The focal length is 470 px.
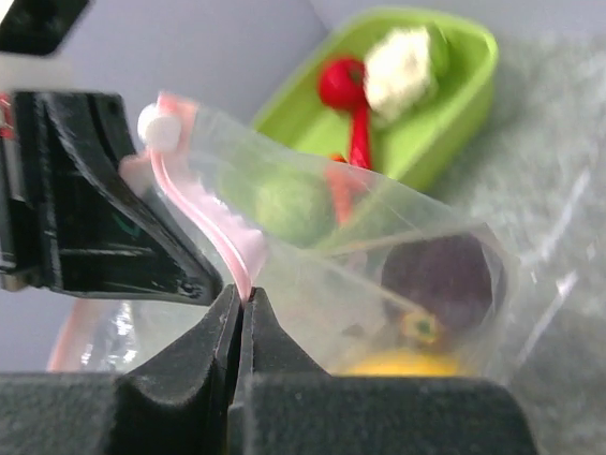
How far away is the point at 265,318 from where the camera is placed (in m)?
0.112

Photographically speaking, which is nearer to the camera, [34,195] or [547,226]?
[34,195]

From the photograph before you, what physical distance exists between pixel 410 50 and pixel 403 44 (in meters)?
0.017

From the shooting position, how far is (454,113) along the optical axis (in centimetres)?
51.0

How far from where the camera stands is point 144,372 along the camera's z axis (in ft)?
0.253

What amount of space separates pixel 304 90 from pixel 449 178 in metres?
0.271

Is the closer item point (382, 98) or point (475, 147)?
point (475, 147)

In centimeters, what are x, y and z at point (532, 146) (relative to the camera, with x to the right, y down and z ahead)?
(24.9, -8.8, 53.1)

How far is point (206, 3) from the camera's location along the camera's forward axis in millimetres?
717

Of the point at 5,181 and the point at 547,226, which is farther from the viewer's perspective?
the point at 547,226

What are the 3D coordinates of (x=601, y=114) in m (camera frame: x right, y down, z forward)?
(0.306, -0.116, 0.507)

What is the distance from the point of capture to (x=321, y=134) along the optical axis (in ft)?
2.380

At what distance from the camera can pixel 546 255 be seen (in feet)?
1.522

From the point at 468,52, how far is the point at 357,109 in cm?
15.2

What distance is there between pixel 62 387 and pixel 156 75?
74.3cm

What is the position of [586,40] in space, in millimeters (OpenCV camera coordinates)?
(322, -214, 562)

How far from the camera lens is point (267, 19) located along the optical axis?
79.5 centimetres

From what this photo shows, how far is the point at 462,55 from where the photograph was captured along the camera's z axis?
0.598 meters

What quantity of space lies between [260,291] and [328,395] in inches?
4.11

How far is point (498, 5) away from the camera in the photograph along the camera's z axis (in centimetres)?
60.9

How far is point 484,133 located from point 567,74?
106mm

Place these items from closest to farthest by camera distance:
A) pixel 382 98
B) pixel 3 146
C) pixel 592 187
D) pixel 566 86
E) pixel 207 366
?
pixel 207 366, pixel 3 146, pixel 592 187, pixel 566 86, pixel 382 98

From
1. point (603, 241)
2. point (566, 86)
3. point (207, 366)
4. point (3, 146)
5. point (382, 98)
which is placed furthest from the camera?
point (382, 98)
